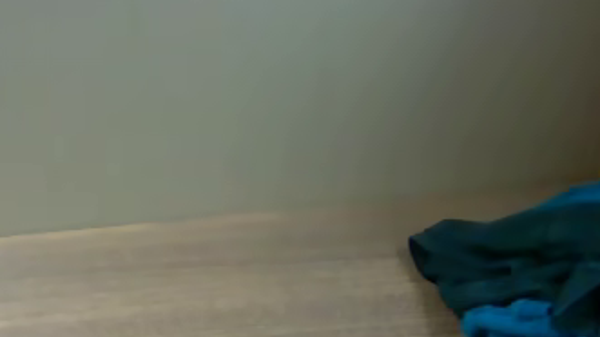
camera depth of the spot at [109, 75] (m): 0.55
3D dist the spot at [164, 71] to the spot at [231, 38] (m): 0.07
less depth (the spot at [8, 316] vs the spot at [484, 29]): spot at [8, 316]
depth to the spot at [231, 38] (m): 0.56
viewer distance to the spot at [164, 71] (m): 0.56
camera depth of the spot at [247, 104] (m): 0.59
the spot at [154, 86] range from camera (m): 0.56
